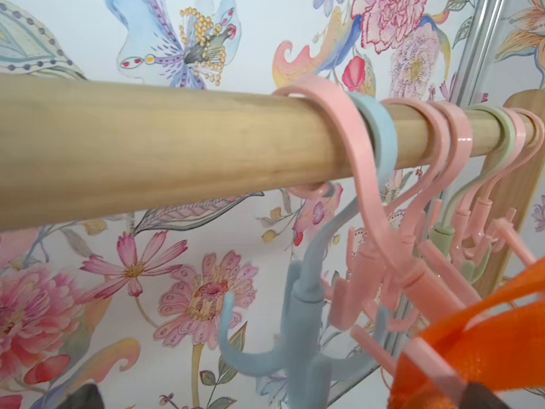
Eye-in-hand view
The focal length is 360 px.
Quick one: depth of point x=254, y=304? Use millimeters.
536 mm
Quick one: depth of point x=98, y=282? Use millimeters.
361 mm
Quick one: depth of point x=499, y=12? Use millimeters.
611 mm
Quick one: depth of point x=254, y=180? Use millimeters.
97 mm
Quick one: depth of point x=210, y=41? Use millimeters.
342 mm
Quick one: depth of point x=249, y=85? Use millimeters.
395 mm
